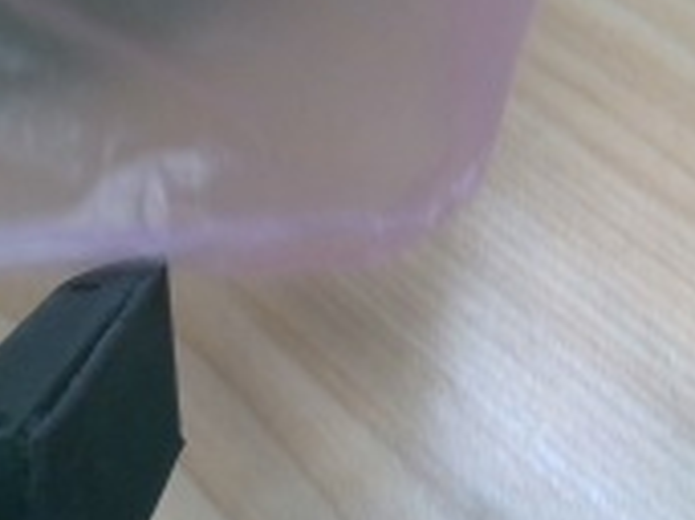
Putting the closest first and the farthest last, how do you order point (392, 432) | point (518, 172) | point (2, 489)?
point (2, 489)
point (392, 432)
point (518, 172)

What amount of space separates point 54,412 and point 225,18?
0.441ft

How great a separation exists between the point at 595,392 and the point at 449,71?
7.7 centimetres

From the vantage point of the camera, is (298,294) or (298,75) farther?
(298,75)

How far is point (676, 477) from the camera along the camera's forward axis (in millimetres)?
137

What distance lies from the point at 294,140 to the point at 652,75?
0.081m

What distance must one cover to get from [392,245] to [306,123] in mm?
33

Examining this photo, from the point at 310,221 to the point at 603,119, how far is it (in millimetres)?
66

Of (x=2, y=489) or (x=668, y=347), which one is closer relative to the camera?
(x=2, y=489)

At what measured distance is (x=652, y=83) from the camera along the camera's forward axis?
188 mm

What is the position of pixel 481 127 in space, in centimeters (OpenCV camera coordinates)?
(2.7, -2.7, 17.8)

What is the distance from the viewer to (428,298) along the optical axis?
15.4cm

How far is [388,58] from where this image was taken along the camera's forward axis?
18.7 cm

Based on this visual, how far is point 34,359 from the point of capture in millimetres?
78

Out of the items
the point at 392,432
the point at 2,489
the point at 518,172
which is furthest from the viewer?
the point at 518,172

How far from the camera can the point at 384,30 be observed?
0.629 ft

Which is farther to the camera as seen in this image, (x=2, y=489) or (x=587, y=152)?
(x=587, y=152)

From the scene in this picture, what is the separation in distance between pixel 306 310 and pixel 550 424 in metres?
0.045

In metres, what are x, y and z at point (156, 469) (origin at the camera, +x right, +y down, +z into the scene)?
(-0.020, 0.022, 0.093)

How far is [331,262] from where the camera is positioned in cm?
15.8

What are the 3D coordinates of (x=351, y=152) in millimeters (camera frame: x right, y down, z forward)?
(1, -21, 172)

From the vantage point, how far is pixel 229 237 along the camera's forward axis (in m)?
0.162

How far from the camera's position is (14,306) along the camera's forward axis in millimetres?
148
